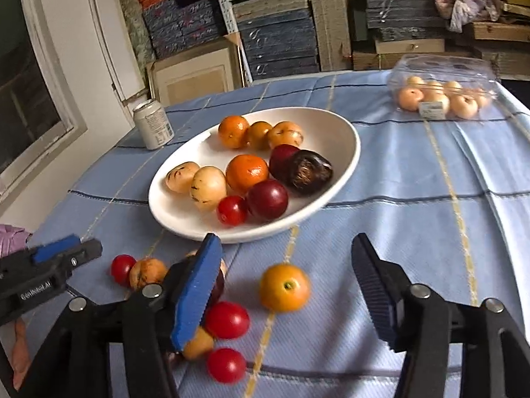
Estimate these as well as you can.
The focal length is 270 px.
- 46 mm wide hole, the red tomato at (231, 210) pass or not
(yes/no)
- yes
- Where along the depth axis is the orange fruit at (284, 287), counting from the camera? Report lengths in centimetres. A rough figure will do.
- Looks like 17 cm.
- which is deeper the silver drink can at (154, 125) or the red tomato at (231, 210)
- The silver drink can is more distant.
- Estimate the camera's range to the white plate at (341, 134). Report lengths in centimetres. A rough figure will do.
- About 32 cm from the camera.
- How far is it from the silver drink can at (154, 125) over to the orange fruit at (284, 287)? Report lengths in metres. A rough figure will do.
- 0.42 m or so.
